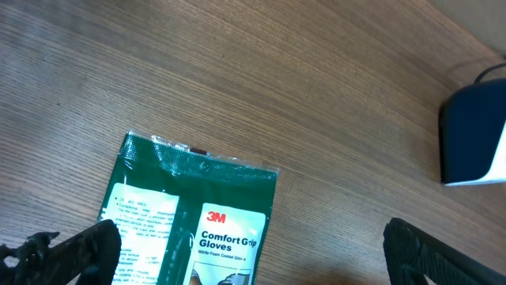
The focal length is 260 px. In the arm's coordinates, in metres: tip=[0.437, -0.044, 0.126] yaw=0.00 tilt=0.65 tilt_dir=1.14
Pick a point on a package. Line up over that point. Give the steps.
Package: pixel (186, 205)
Going straight down, the gripper lands at: (206, 200)
Error right in the picture ≈ -0.016 m
Error up in the picture ≈ -0.004 m
Picture right, in the arm's axes = (cos(yaw), sin(yaw)) = (cos(0.00), sin(0.00)) = (1.000, 0.000)
Picture up, in the arm's axes = (-sin(yaw), cos(yaw)) = (0.000, 1.000)
Move = error right × picture right + error up × picture up = -0.016 × (1.000, 0.000) + (-0.004) × (0.000, 1.000) = (-0.016, -0.004) m
Goal = tip + move = (0.437, -0.044) + (-0.016, -0.004) = (0.421, -0.048) m
Distance to move = √((-0.016)² + (-0.004)²) = 0.016 m
Lined up already (within 0.02 m)? 0.016 < 0.02, so yes
